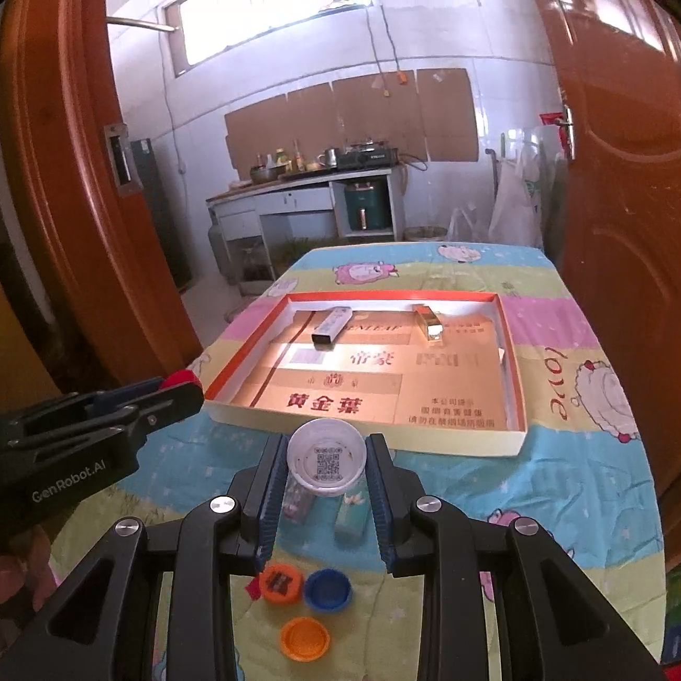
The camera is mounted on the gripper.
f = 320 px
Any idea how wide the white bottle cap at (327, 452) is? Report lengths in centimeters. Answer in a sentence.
The estimated width of the white bottle cap at (327, 452) is 2.9 cm.
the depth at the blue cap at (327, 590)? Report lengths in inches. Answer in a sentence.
The blue cap at (327, 590) sits 6.8 in from the camera.
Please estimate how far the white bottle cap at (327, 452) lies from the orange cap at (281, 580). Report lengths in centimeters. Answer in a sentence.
Measured in 3D, the distance from the white bottle cap at (327, 452) to the orange cap at (281, 580) is 13.1 cm.
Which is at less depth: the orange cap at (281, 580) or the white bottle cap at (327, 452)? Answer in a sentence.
Comparing how far the orange cap at (281, 580) and the white bottle cap at (327, 452) are from the camera, the nearer is the white bottle cap.
